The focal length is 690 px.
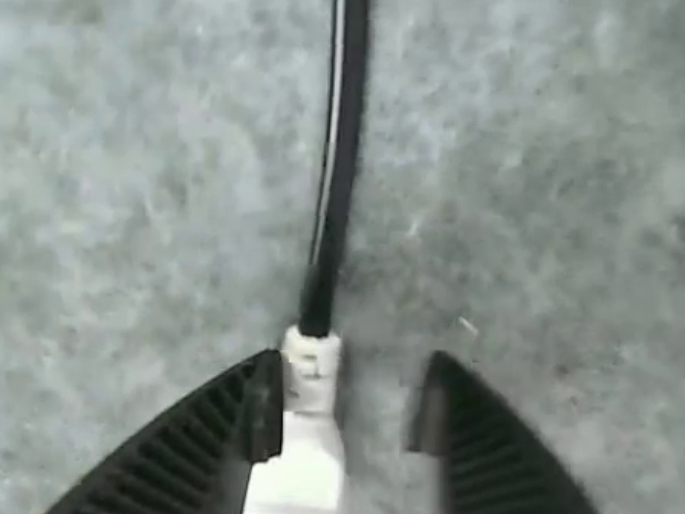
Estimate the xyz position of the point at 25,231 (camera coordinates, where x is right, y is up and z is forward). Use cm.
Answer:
(-5.5, 0.4, 11.9)

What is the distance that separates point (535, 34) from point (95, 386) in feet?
0.328

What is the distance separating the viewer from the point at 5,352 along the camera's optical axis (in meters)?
0.129

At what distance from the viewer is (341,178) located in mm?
114

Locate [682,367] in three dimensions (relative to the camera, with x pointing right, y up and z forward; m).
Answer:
(0.063, -0.021, 0.132)

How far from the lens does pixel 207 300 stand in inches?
4.90

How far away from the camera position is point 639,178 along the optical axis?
0.116 m

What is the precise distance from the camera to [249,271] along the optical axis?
4.80 inches

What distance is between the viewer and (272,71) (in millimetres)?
107

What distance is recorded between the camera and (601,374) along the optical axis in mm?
132

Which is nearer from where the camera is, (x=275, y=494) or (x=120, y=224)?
(x=120, y=224)

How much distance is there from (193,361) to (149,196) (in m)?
0.033

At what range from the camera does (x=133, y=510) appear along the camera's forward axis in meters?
0.089

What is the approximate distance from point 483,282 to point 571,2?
0.155 ft

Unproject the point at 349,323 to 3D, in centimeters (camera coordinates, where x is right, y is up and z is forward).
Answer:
(0.1, -1.2, 12.7)

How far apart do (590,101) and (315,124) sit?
1.70 inches

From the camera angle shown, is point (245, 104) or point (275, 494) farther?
point (275, 494)

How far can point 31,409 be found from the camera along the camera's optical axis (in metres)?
0.135

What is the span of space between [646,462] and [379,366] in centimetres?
5.8

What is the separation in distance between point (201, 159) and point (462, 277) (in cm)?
5.0

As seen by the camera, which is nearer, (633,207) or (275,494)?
(633,207)
